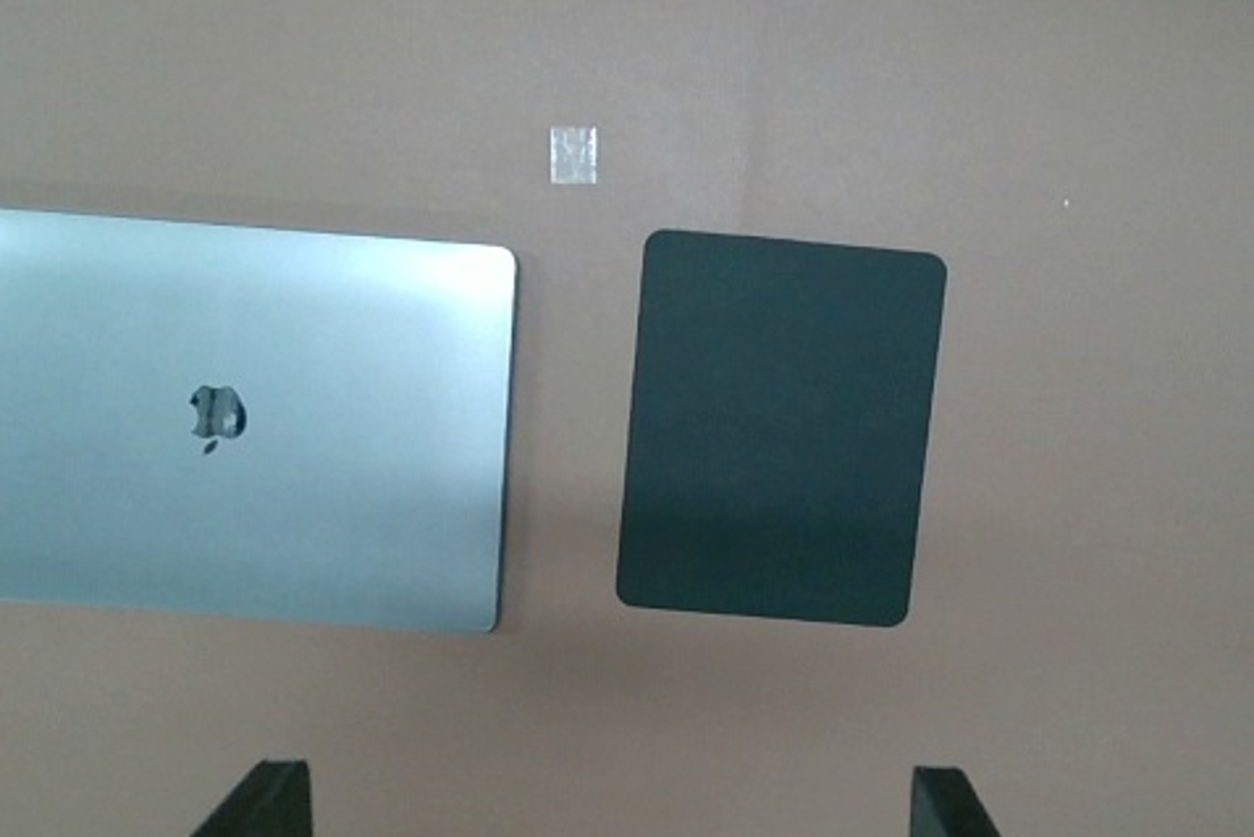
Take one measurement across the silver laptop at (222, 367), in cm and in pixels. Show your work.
Real span ≈ 20.9 cm
Edge pixels: (204, 610), (233, 225)
Apparent span = √((233 − 204)² + (610 − 225)²) = 386 px
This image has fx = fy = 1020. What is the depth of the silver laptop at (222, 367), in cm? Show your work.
Depth = focal length × real span ÷ apparent span = 1020 × 20.9 ÷ 386 = 55.2 cm
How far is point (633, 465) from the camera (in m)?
0.556
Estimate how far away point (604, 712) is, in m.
0.571
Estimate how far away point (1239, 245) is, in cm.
54.9
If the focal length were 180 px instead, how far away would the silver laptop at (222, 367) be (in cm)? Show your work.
Depth = focal length × real span ÷ apparent span = 180 × 20.9 ÷ 386 = 9.7 cm
